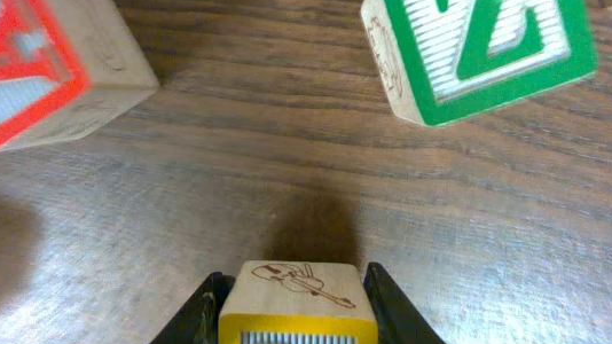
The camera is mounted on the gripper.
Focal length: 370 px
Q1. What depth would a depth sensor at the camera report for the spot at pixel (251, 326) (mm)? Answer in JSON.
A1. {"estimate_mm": 73}

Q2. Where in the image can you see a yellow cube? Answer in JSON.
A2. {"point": [289, 289]}

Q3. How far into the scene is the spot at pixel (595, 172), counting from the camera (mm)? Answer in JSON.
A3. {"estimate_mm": 100}

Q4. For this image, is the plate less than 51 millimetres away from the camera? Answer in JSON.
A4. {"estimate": null}

